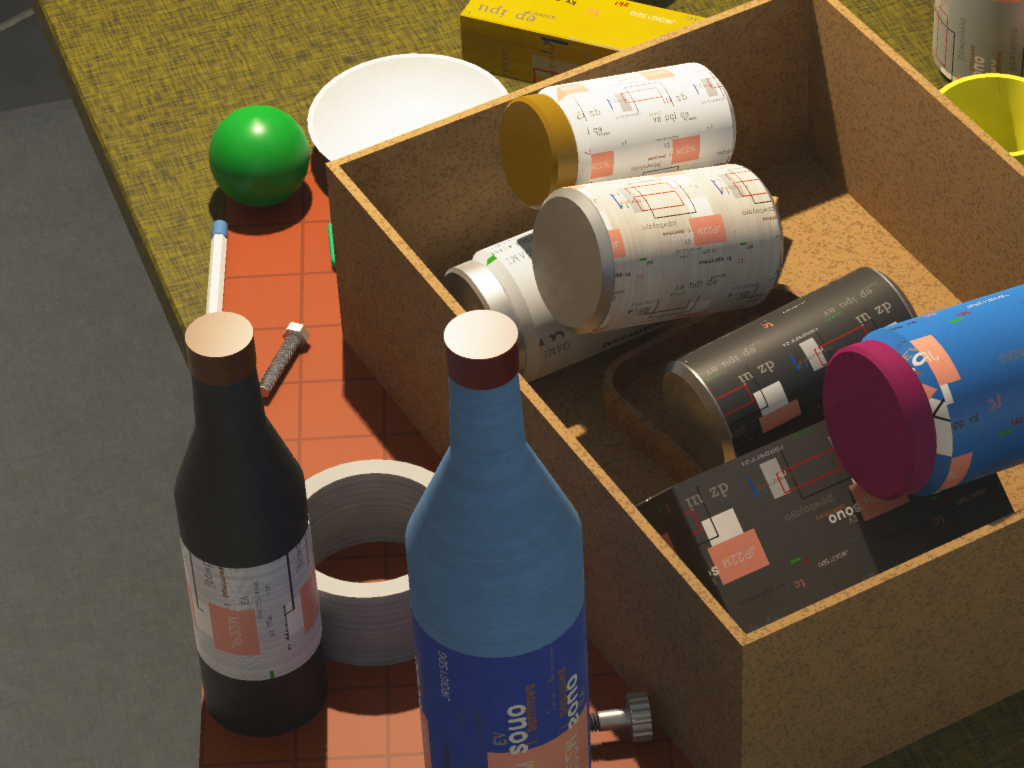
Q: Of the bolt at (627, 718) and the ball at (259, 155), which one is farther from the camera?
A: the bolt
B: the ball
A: B: the ball
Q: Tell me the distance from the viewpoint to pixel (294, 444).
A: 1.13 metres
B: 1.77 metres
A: B: 1.77 metres
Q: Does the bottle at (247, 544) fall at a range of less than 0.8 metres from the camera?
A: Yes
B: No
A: B: No
